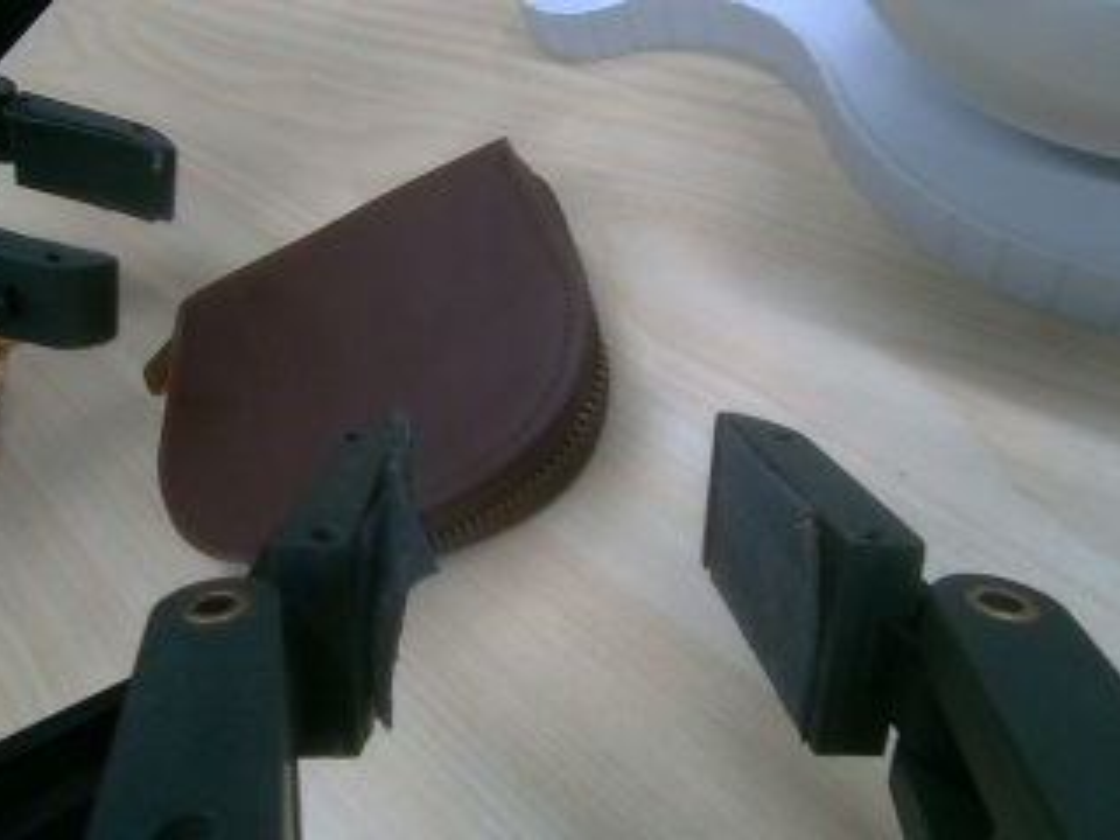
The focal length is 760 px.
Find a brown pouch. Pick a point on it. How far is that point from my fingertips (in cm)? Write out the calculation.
Where the fingertips would meet: at (552, 463), depth ≈ 11.2 cm
Brown pouch: at (418, 316), depth ≈ 16.4 cm
Forward = object depth - fingertip depth = 16.4 - 11.2 = 5.2 cm
Right of the fingertips ≈ -2.5 cm
Down from the fingertips ≈ -2.9 cm
Distance = √(forward² + right² + down²) = √(5.2² + (-2.5)² + (-2.9)²) = 6.5 cm
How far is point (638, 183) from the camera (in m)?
0.188
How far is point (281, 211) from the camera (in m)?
0.241
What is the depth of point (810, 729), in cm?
7.6
